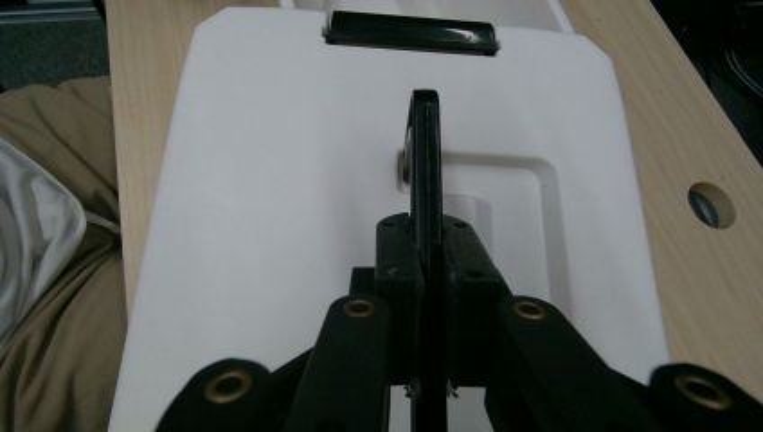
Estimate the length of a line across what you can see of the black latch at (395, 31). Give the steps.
Real size ≈ 6.3 cm
Edge pixels: (326, 26), (497, 39)
Size in pixels = √((497 - 326)² + (39 - 26)²) = 171 px
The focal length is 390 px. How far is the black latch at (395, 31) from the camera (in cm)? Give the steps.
Distance from the camera = focal length × real size / size in pixels = 390 × 6.3 / 171 = 14.4 cm
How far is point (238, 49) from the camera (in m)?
0.14
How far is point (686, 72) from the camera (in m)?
0.44
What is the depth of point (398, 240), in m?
0.09
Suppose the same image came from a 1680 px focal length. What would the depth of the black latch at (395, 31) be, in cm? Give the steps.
Distance from the camera = focal length × real size / size in pixels = 1680 × 6.3 / 171 = 61.9 cm
